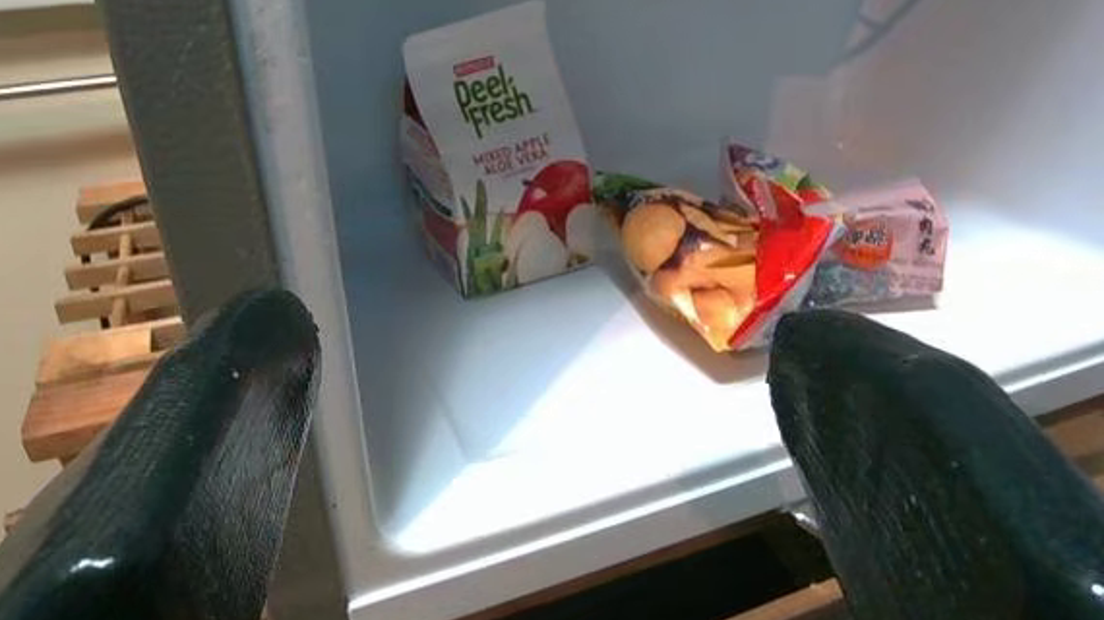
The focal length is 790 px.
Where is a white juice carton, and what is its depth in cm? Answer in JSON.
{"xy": [498, 177], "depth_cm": 34.2}
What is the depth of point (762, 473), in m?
0.280
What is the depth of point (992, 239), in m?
0.389
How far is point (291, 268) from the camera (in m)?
0.182
